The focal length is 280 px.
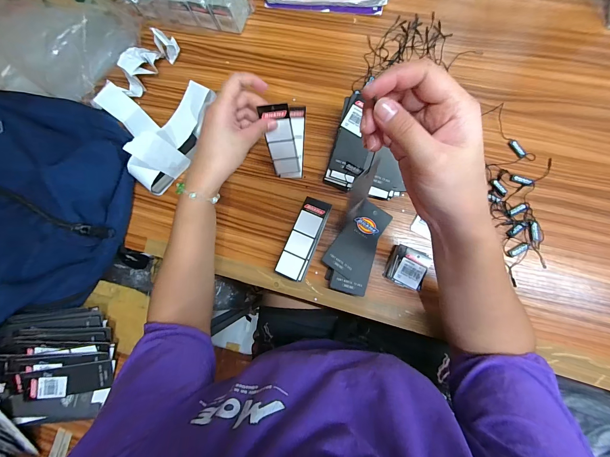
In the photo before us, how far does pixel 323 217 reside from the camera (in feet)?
1.321

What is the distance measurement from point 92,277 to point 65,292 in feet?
0.121

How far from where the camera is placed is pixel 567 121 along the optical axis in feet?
1.325

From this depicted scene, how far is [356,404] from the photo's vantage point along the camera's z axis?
10.38 inches

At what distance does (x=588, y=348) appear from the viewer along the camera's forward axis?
1.187 feet

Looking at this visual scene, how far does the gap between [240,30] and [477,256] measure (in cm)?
50.5

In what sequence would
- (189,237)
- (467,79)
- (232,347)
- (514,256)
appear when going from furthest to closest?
1. (232,347)
2. (467,79)
3. (514,256)
4. (189,237)

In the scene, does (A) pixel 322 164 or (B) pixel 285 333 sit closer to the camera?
(A) pixel 322 164

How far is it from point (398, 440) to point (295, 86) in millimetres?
484

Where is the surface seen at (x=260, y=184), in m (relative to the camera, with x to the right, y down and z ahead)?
(-0.072, -0.071, 0.447)

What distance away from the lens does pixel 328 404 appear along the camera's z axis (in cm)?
26.4

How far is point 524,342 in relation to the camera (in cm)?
28.0

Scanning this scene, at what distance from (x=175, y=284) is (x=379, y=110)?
0.966 feet

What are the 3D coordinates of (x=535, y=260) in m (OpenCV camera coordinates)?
(0.319, 0.044, 0.381)

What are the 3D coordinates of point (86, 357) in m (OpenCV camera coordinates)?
(-0.323, 0.192, 0.408)

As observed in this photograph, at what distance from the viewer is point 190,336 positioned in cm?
32.1

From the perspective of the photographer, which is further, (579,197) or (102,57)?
(102,57)

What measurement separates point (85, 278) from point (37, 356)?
11.6cm

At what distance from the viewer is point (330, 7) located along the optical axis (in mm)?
465

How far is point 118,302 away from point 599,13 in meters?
0.853

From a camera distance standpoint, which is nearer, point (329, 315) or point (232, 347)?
point (329, 315)

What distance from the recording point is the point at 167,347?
11.78 inches

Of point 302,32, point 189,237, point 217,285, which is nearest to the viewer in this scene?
point 189,237
